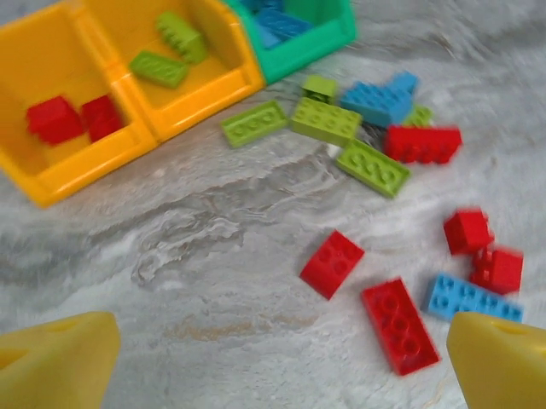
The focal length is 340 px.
Operator: In a depth map coloured red for near and blue for far, would the red lego at <408, 347> be bluer than the lime green brick at <266, 118>?
Robot: No
Operator: If the lime green brick at <266, 118> is towed to the right on screen, is it being pulled toward the red lego at <408, 347>?
Robot: Yes
Operator: Would the NumPy slice img[:, :img.shape[1] // 2] include the blue brick at <450, 294>?
Robot: No
Operator: Looking through the back of a transparency of this image, is the lime green lego at <380, 172> on the right or left of the lime green brick at <266, 118>?
Robot: Left
Operator: In the camera image, with column numbers increasing rightward, does the blue brick at <450, 294> have a larger or smaller column number than the gripper?
Robot: Larger
